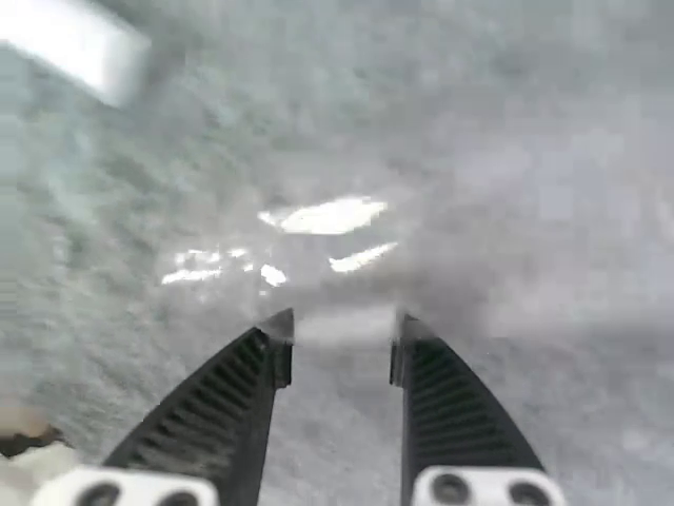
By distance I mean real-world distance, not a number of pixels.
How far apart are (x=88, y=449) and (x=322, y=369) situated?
9.7 centimetres

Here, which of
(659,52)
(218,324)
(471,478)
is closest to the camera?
(471,478)

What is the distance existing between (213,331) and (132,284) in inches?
1.11

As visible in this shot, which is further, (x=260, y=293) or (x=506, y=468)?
(x=260, y=293)

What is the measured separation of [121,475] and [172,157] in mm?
83

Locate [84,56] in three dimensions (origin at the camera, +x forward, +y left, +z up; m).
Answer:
(0.105, 0.058, 0.043)

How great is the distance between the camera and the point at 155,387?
161mm

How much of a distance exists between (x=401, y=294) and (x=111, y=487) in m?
0.089

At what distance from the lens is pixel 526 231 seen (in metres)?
0.131

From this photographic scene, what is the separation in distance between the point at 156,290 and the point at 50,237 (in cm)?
3.4

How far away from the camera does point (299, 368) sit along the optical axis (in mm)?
155

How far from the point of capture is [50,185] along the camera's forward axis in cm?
13.4

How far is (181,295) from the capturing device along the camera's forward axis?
14.6 cm

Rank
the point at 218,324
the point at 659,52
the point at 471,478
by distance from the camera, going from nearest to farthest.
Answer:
the point at 471,478 < the point at 659,52 < the point at 218,324

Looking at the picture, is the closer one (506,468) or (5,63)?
(506,468)

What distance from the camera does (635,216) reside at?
0.414 ft

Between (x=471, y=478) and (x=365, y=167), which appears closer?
(x=471, y=478)

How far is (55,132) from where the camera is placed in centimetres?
12.9

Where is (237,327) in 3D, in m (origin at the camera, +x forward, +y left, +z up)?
(0.150, 0.035, -0.023)

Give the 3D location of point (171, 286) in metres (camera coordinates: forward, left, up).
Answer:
(0.145, 0.054, -0.010)

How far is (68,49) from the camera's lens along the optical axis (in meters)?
0.104

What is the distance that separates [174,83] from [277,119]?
2.8cm

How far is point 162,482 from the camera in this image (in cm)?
7.5
